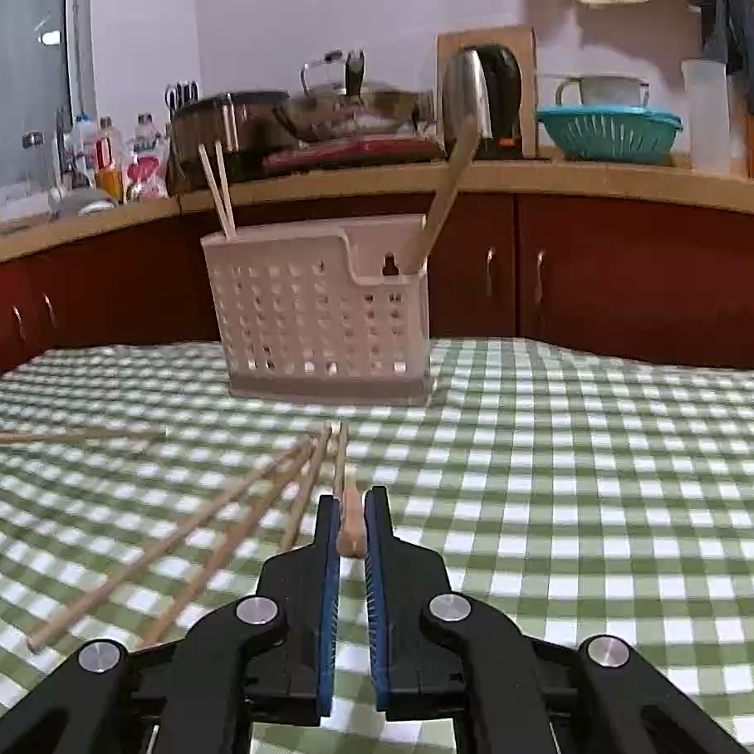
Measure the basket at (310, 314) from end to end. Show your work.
Actual size ≈ 14.9 cm
Opposite edges: (312, 221), (322, 400)
Size in the image = √((322 - 312)² + (400 - 221)²) = 179 px
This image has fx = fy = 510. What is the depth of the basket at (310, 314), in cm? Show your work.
Depth = focal length · actual size / size in the image = 510 · 14.9 / 179 = 42.5 cm
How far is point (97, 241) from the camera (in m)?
0.881
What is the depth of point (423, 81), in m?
1.156
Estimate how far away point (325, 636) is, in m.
0.079
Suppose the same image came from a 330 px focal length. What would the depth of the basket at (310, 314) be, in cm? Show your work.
Depth = focal length · actual size / size in the image = 330 · 14.9 / 179 = 27.5 cm
